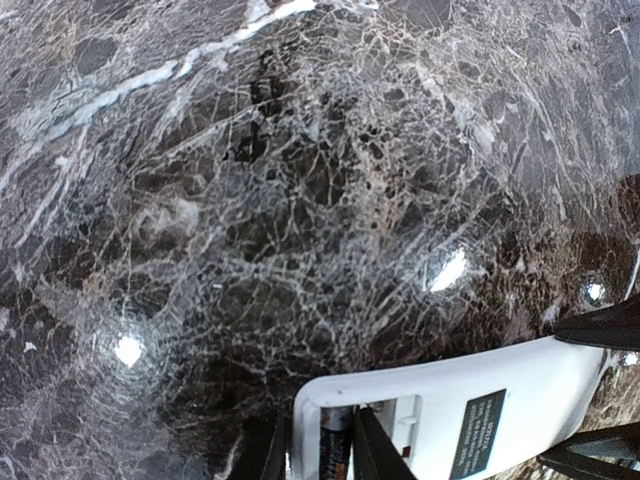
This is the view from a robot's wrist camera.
If I'm looking through this camera, how far away is the dark battery @ (336, 445)?
Answer: 3.4 inches
How much distance separates the camera from the spot at (183, 155)?
Answer: 3.8 inches
Tell me the distance between the spot at (241, 74) and the dark battery @ (336, 445).
Answer: 4.6 inches
Which of these two is further from the camera: the spot at (402, 464), the spot at (480, 36)?
Answer: the spot at (480, 36)
The spot at (452, 320) is less than 7 inches from camera, true?
Answer: yes
